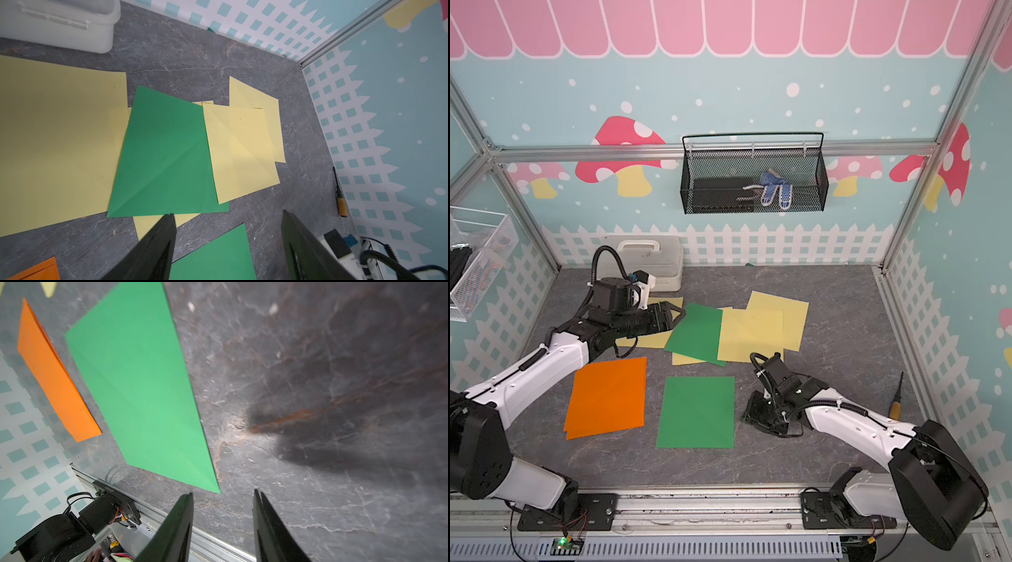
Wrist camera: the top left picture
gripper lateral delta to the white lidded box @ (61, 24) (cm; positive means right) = -18.8
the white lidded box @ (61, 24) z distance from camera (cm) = 17.7
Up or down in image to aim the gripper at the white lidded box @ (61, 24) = up
